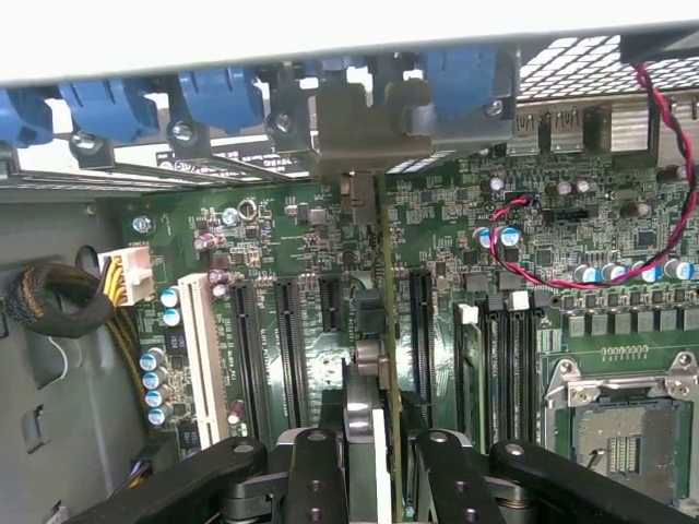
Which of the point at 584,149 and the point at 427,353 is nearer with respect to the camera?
the point at 584,149

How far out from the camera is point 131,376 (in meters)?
0.207

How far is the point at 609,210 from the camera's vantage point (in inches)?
7.56

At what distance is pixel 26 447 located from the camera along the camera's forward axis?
5.78 inches

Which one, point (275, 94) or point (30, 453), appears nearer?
point (275, 94)

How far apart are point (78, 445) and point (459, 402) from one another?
0.165 m

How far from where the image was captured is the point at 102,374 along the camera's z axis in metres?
0.188

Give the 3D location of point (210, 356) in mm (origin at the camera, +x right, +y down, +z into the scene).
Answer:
(-64, 41, 198)

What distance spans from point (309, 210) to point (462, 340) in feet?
0.305

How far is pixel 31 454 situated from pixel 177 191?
115 mm

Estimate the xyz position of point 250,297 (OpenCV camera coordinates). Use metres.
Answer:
(-0.046, 0.014, 0.200)

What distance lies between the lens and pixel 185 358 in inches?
8.10

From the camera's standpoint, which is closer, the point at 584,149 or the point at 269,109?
the point at 269,109

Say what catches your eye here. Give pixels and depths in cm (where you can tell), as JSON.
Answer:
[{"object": "end bracket", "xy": [360, 124], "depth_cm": 8.4}, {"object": "gpu", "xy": [369, 399]}]

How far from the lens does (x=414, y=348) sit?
0.201 metres

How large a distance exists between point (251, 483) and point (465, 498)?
0.045 m

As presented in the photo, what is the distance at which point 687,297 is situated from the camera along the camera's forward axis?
196mm

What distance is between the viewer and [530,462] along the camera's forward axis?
0.094 metres
